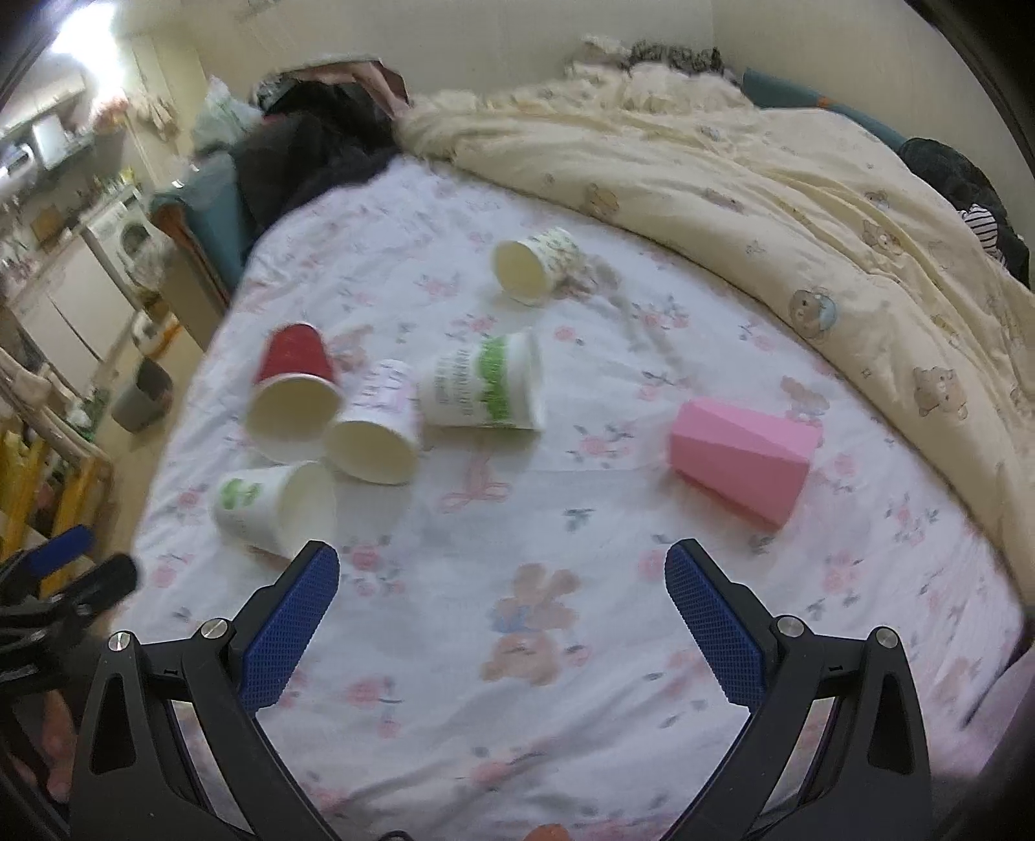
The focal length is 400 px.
Query: Please compare the pink faceted cup at (741,456) and the small cup at (533,265) and say which is nearer to the camera.
Result: pink faceted cup
Query: How far is the red ribbed cup at (295,387) from me, looking through this camera (cm)? Roughly is fine. Just the number.
Result: 26
Query: The floral cup at (379,426) — how wide is it in reality (cm)? Roughly is fine. Just the number.
Result: 6
Query: What's the biggest dimension of the floral cup at (379,426) (cm)? Roughly is fine. Just the number.
Result: 9
Query: I'm trying to tell which is farther from the camera, the green globe or the cream teddy-bear duvet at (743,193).
Result: cream teddy-bear duvet
Query: I'd like the distance from the camera to the green-banded white cup at (482,384). [cm] Roughly is fine. Just the number.
Result: 26
